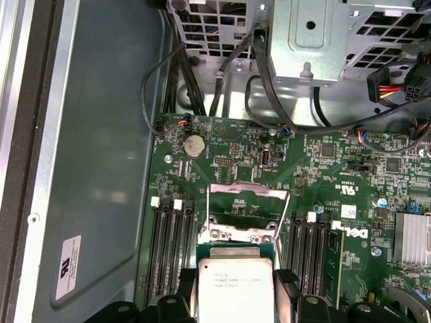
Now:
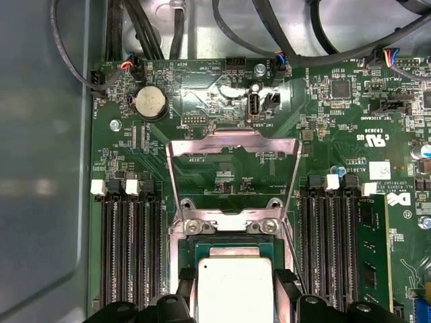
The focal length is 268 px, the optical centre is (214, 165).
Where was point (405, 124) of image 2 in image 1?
[371, 181]
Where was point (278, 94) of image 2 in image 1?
[282, 152]
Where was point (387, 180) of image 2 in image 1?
[353, 219]
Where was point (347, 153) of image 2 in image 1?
[327, 196]
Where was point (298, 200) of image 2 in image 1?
[288, 225]
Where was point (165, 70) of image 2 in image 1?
[206, 123]
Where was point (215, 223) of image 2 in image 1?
[230, 234]
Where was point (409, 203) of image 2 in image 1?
[366, 237]
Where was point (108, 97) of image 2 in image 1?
[165, 138]
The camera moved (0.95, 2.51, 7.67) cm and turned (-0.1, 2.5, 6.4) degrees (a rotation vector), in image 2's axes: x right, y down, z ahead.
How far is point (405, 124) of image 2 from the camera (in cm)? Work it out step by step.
In image 1: (371, 181)
Lens distortion: small
Corrected for the turn = (371, 181) rotated by (0.1, -2.5, -6.4) degrees = (356, 164)
Shift in x = 356 − 405 = -49 px
Pixels from centre = 356 − 214 = 142 px
Depth = (focal length × move right − pixels from centre × move ahead) / shift = (268 × 0.95 − 142 × 7.67) / (-49) = (254.6 − 1089.14) / (-49) = -834.54 / (-49) = 17.0 cm
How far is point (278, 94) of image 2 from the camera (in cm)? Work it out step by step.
In image 1: (282, 152)
Lens distortion: small
Corrected for the turn = (282, 152) rotated by (0.1, -2.5, -6.4) degrees = (268, 145)
Shift in y = 145 − 94 = 51 px
Pixels from centre = 145 − 165 = -20 px
Depth = (focal length × move down − pixels from centre × move ahead) / shift = (268 × 2.51 − (-20) × 7.67) / 51 = (672.68 − (-153.4)) / 51 = 826.08 / 51 = 16.2 cm
